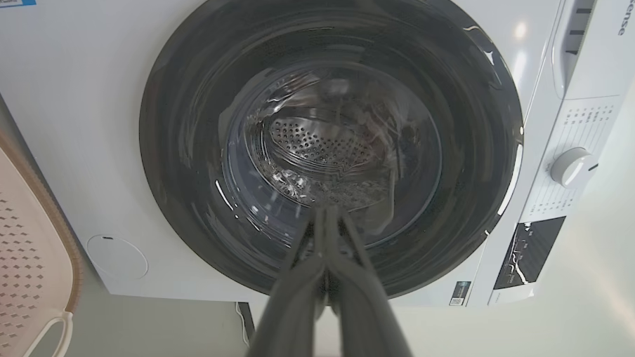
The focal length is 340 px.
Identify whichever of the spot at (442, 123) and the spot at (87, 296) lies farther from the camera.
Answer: the spot at (87, 296)
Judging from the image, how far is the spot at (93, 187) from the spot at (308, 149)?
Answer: approximately 13.9 inches
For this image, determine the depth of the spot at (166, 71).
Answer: approximately 16.4 inches
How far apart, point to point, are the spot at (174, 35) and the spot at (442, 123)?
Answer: approximately 13.3 inches
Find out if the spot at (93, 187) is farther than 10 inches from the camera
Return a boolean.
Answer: true
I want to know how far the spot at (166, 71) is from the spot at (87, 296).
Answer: approximately 20.8 inches
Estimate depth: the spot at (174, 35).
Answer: approximately 15.7 inches
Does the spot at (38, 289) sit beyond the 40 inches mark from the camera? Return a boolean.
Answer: false
